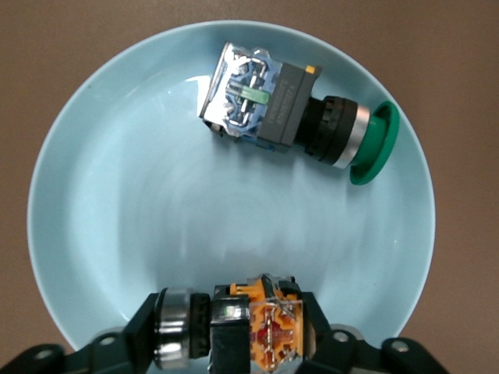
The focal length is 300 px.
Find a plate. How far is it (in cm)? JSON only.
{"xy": [148, 202], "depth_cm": 15.1}
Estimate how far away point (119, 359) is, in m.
0.096
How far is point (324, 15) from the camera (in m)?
0.148
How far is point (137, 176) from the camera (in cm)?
14.9
